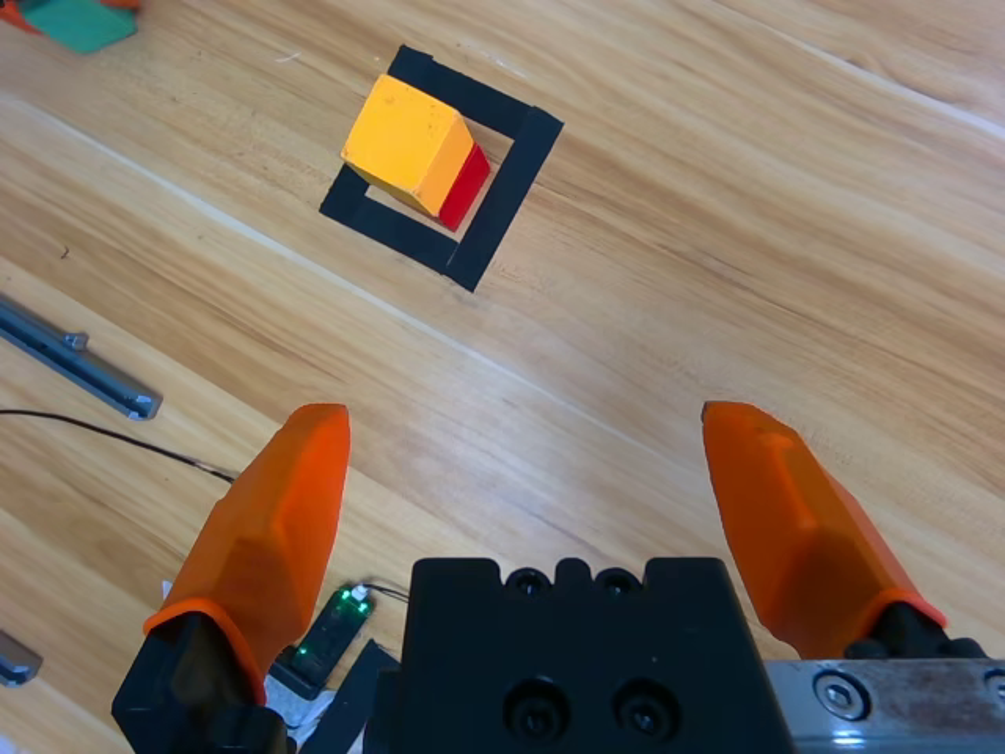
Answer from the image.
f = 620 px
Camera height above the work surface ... 0.332 m.
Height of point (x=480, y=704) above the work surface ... 0.267 m.
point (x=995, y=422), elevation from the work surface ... 0.000 m.
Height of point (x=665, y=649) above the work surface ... 0.258 m.
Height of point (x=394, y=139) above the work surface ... 0.079 m.
